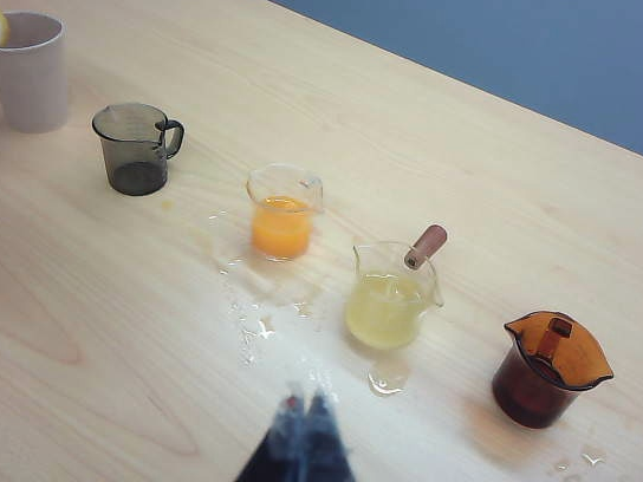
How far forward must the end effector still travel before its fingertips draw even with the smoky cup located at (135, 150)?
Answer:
33.6 cm.
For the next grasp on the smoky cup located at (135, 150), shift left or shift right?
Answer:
Left.
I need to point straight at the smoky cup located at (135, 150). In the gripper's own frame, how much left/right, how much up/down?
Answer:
Left 18.3 cm, down 12.0 cm.
